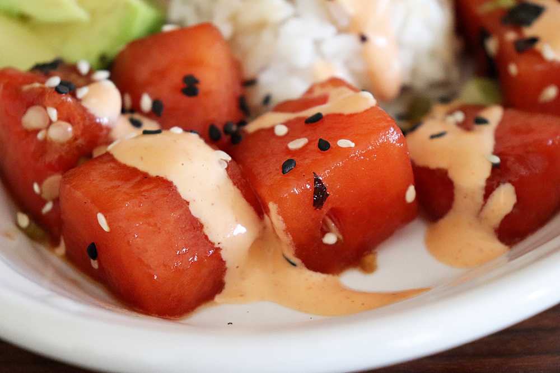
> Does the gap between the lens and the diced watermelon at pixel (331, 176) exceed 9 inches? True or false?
False
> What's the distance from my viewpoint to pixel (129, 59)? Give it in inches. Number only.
5.3
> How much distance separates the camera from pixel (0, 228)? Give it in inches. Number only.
4.6
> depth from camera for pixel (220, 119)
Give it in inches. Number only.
5.1
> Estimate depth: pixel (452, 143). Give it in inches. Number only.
4.9
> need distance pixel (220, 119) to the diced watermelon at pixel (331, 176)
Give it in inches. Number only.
1.2
